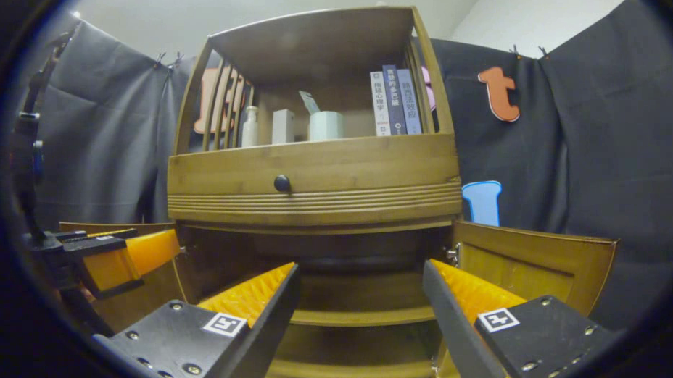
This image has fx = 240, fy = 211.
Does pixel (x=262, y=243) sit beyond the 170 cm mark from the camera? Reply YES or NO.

NO

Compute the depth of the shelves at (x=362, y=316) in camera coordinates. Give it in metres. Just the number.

0.425

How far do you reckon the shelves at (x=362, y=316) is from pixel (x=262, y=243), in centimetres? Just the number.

41.7

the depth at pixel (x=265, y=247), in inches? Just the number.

27.9

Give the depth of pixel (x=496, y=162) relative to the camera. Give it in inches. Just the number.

28.0

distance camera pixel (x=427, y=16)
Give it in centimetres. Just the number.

180.2

